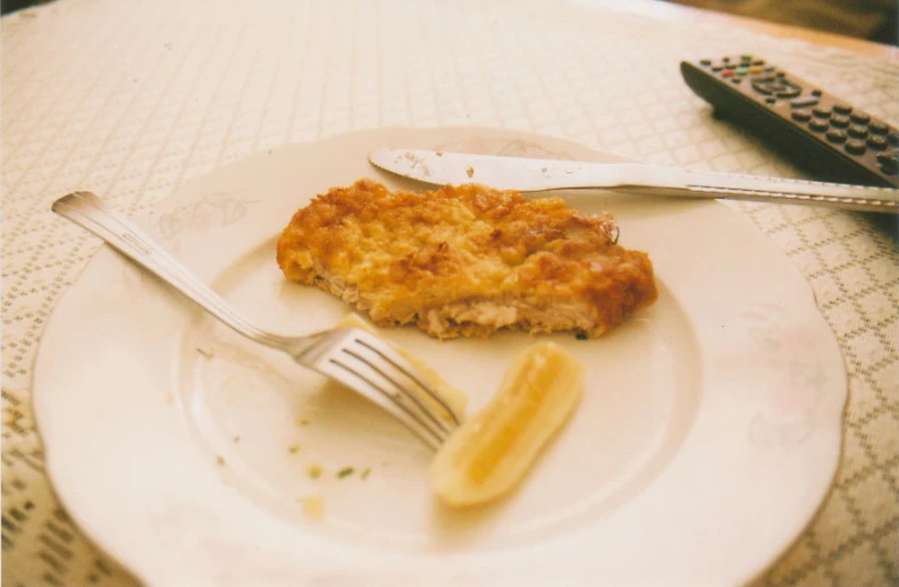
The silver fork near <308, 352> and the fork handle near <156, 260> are 7.5 cm apart.
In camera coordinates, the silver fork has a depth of 28.7 cm.
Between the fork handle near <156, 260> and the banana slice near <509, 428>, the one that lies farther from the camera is the fork handle.
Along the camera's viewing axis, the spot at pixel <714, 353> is 29.4 cm out.
